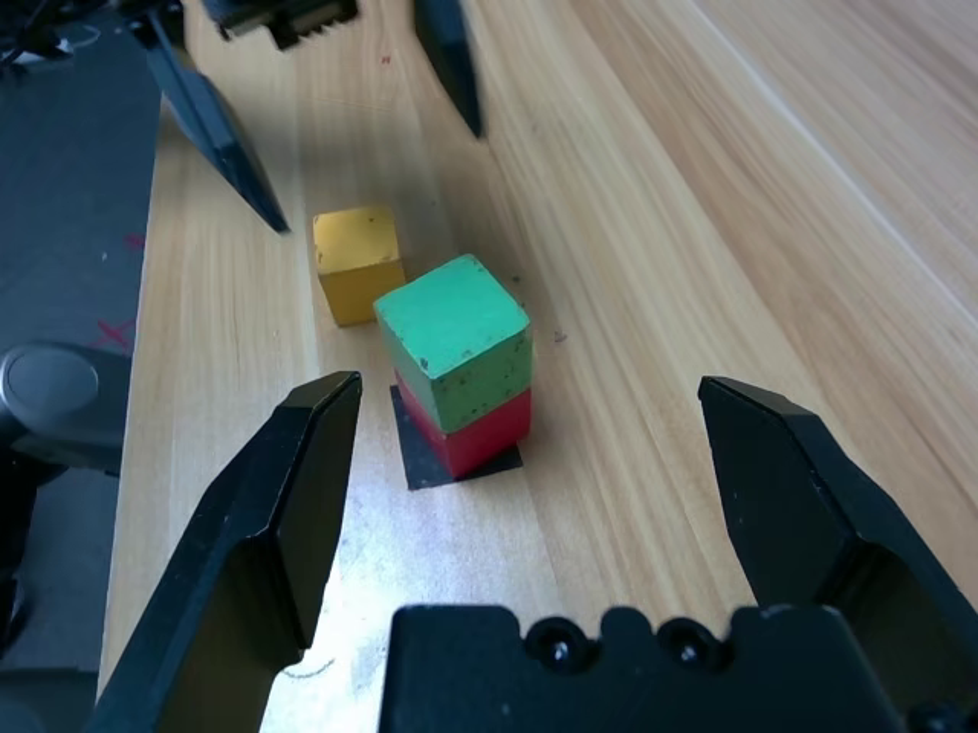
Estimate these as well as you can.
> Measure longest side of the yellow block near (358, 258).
About 56 mm.
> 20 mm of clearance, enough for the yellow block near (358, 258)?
No.
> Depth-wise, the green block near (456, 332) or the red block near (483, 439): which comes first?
Going with the green block.
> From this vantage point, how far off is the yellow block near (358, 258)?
280 mm from the camera.
